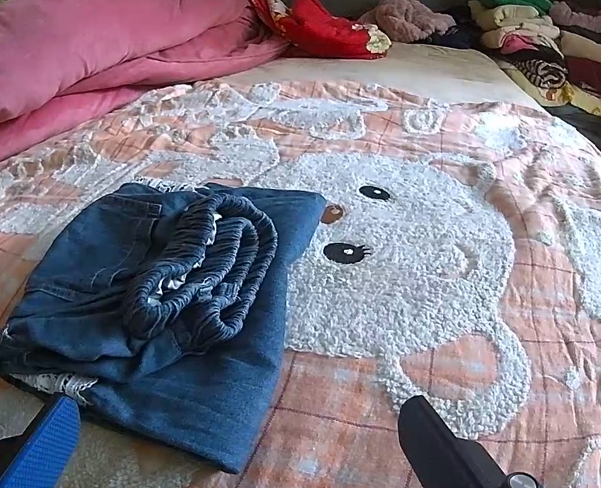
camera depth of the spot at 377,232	31.9 cm.
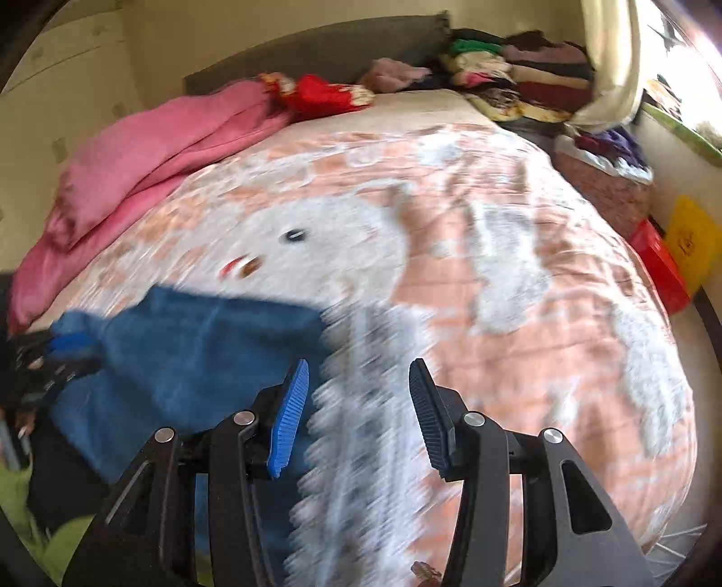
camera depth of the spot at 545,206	26.4 cm.
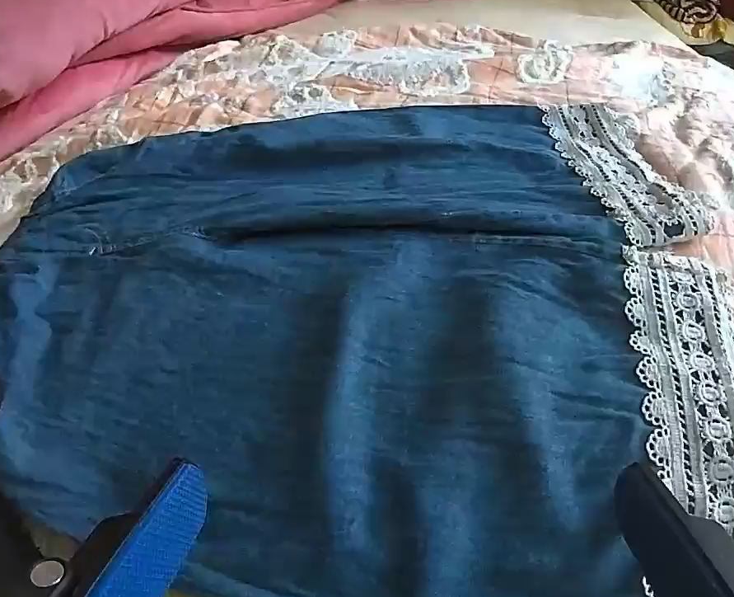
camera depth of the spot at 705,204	29.6 cm.
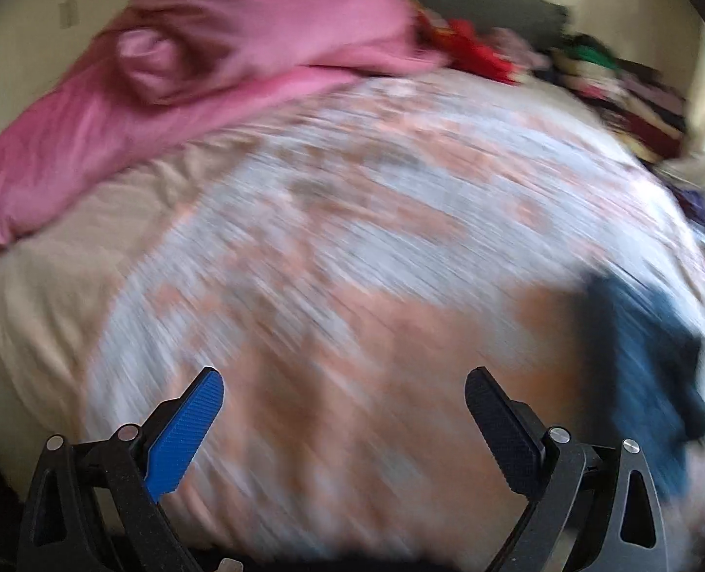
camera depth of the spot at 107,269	19.2 cm.
